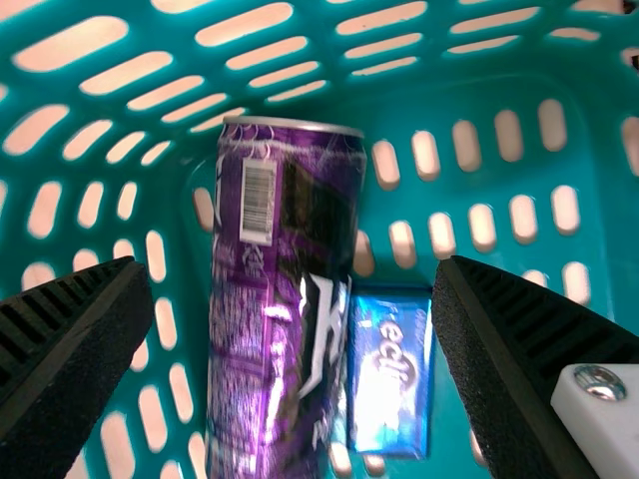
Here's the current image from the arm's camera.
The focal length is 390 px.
**Question:** What depth does the camera see the basket at x=499, y=90 at? Give it in cm. Answer in a sentence.
**Answer:** The range from the camera to the basket at x=499, y=90 is 16 cm.

**Question:** Using depth, how far is the basket at x=499, y=90 from the small blue pack at x=389, y=369? Give it in cm. Answer in a sentence.
**Answer:** The segment joining the basket at x=499, y=90 and the small blue pack at x=389, y=369 has a length of 13 cm.

**Question:** What distance is there between the surface at x=399, y=45 and the purple can at x=270, y=299? Give it in cm. Answer in a sentence.
**Answer:** The vector from the surface at x=399, y=45 to the purple can at x=270, y=299 has a length of 10 cm.

